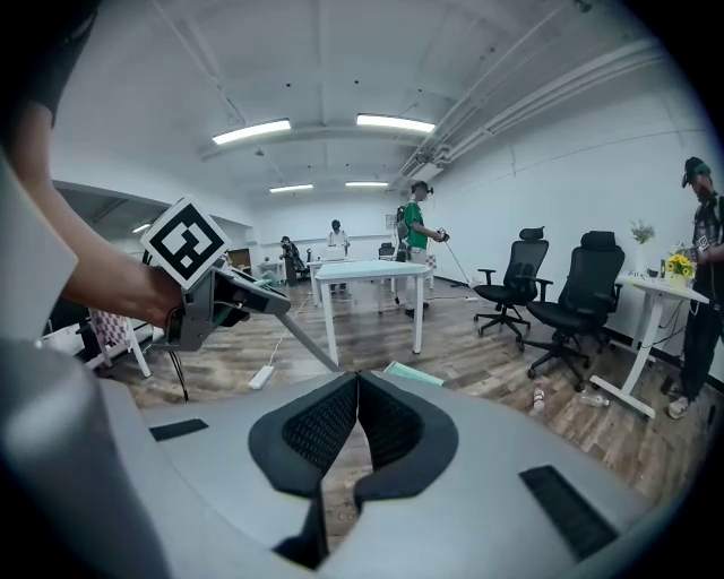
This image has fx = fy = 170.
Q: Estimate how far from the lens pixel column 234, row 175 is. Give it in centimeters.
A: That's 355.0 cm.
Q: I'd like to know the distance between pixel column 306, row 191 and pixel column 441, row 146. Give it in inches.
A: About 169.7 in apart.
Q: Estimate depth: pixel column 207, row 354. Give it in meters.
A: The depth is 1.405 m.
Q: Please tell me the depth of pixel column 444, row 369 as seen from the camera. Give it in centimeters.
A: The depth is 113.8 cm.
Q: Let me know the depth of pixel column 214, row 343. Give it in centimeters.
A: Looks like 164.5 cm.
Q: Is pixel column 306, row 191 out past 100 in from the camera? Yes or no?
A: yes
